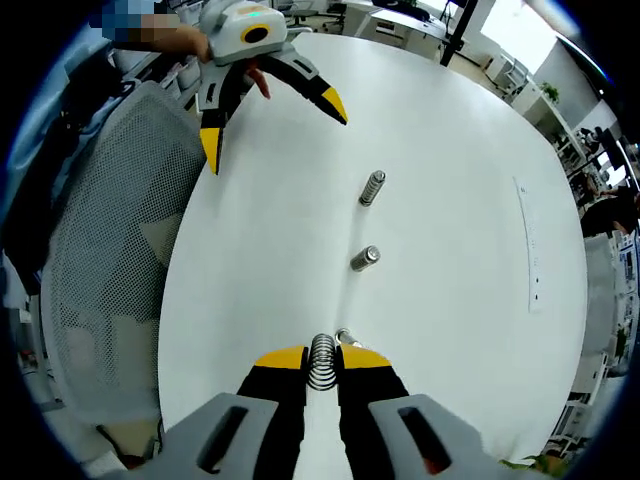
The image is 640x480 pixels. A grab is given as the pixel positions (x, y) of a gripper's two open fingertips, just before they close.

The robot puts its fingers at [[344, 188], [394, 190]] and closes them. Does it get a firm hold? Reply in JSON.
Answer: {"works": true}

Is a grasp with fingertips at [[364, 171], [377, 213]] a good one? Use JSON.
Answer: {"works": true}

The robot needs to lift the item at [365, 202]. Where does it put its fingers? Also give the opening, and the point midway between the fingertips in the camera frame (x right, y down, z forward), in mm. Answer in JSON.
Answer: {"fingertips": [[355, 182], [384, 199]], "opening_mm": 37, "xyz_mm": [51, -62, 220]}

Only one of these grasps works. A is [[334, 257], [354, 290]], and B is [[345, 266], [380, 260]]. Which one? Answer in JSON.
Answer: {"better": "B", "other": "slips"}

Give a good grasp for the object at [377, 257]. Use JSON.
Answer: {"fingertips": [[351, 245], [373, 276]]}

